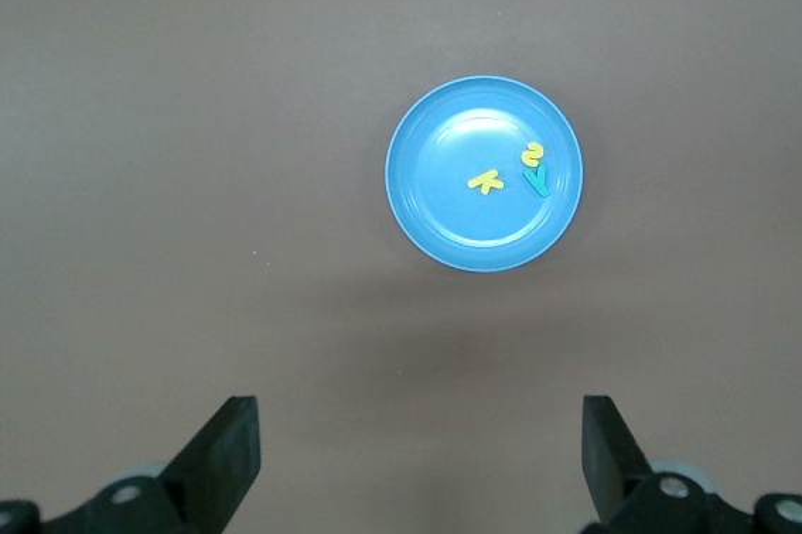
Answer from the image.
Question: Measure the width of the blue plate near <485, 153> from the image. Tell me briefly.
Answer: It's about 0.196 metres across.

